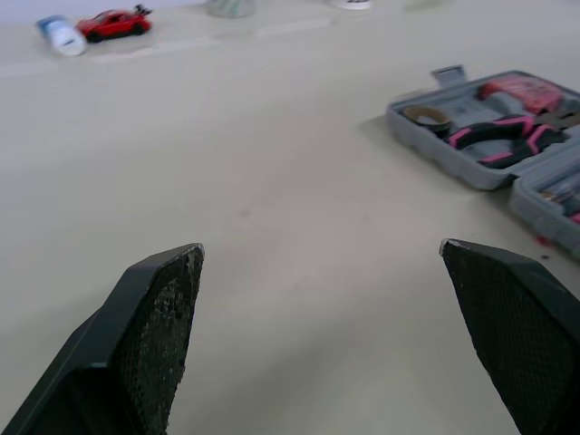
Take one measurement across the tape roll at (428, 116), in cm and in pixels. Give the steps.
Real size ≈ 4.2 cm
Endpoints: (409, 106), (450, 129)
Apparent size = √((450 - 409)² + (129 - 106)²) = 47 px
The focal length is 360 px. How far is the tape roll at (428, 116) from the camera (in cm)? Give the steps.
Distance from the camera = focal length · real size / apparent size = 360 · 4.2 / 47 = 32.2 cm
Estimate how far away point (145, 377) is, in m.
0.063
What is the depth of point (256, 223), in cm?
22.9
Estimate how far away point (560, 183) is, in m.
0.249
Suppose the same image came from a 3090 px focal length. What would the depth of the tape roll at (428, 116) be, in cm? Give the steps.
Distance from the camera = focal length · real size / apparent size = 3090 · 4.2 / 47 = 276.1 cm
